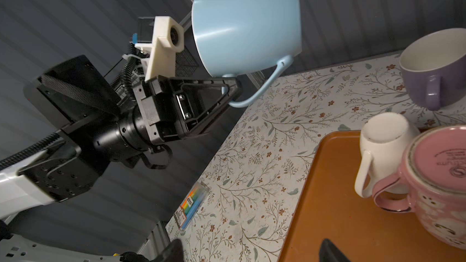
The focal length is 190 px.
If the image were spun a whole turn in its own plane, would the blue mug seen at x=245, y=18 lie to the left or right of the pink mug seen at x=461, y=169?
left
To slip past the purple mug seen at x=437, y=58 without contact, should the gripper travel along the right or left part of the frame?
left
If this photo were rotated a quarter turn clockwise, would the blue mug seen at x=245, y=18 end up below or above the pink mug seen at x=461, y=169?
above
